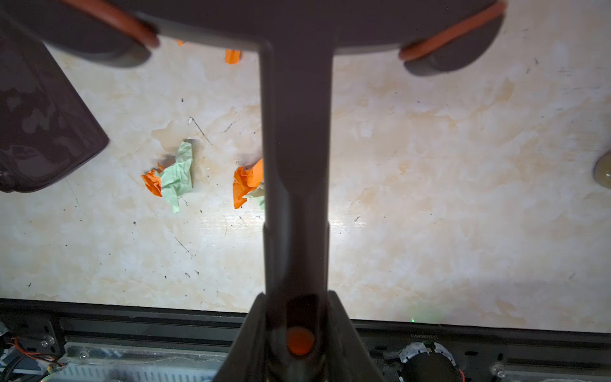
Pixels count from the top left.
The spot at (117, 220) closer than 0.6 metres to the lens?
Yep

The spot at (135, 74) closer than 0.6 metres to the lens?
Yep

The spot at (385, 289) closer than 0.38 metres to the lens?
Yep

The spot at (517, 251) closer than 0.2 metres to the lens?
Nope

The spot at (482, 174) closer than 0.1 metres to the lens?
Nope

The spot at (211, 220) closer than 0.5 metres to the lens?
Yep

